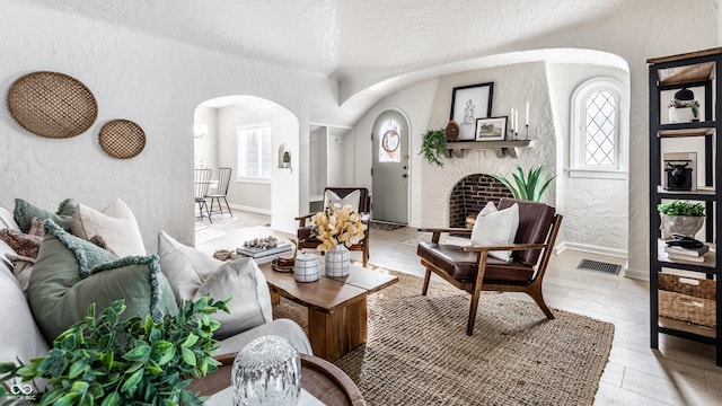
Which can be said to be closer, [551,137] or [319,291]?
[319,291]

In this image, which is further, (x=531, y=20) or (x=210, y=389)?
(x=531, y=20)

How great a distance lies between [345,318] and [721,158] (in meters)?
2.24

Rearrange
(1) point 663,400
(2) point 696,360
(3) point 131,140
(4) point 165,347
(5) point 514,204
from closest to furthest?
(4) point 165,347 < (1) point 663,400 < (2) point 696,360 < (5) point 514,204 < (3) point 131,140

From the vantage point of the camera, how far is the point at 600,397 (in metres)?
1.89

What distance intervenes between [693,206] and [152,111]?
179 inches

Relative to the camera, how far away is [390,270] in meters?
4.05

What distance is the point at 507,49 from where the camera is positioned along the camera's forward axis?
444 centimetres

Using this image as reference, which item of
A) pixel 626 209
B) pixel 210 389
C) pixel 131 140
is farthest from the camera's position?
pixel 626 209

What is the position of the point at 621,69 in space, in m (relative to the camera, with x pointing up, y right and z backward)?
(1.58, 3.08, -4.55)

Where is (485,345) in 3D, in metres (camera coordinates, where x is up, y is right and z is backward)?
(-0.89, 0.78, -2.40)

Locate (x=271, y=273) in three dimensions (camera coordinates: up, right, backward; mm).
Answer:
(-469, -597, -2559)

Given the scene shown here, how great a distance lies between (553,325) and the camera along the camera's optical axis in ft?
8.81

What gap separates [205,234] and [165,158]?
89.9 inches

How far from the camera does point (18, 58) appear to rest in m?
3.15

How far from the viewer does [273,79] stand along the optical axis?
512 centimetres

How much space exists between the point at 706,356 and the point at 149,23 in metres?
5.09

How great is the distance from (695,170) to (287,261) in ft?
8.42

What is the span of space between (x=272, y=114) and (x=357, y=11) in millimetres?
2400

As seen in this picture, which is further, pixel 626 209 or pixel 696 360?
pixel 626 209

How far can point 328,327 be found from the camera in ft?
7.09

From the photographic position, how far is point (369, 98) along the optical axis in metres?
6.36

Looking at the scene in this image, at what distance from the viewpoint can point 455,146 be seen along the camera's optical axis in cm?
545
